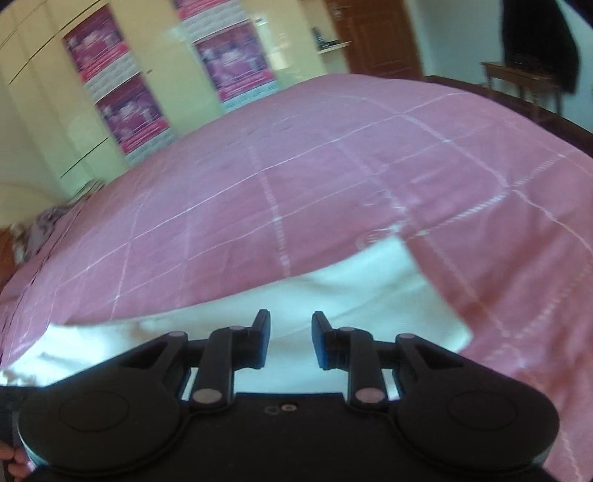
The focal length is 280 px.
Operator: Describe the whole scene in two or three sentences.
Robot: A bed with a pink cover patterned with pale lines fills most of the view, and a white cloth lies on it just beyond a black two-fingered gripper. Behind the bed are pale yellow cabinets with purple and pink posters on them and a brown wooden door. On the right, something dark hangs above a small wooden stool or table by a pale wall.
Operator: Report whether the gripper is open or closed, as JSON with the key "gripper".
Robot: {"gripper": "open"}
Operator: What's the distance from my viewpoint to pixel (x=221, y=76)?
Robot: 140.5 cm
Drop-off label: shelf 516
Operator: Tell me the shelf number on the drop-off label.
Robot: The drop-off label says shelf 516.
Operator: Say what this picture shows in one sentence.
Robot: A black gripper is held over a bed with a pink cover, on which a white cloth is spread out.
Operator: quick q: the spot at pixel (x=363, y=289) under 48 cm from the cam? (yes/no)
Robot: Yes
